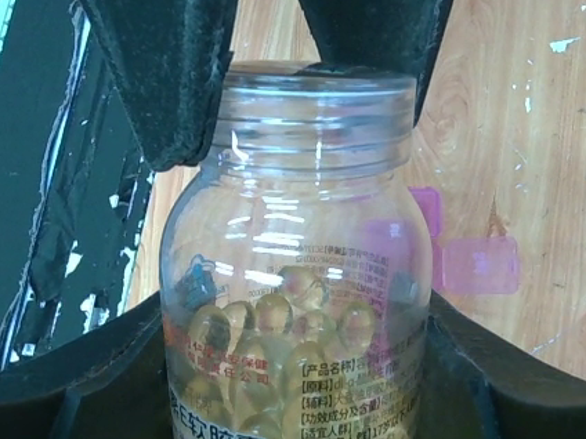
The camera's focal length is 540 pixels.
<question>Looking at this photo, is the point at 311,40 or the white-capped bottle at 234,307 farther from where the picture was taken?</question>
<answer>Not in frame.</answer>
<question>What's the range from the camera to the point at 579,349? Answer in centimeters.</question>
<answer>28.3 centimeters.</answer>
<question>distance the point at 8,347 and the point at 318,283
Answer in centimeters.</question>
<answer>30.1 centimeters.</answer>
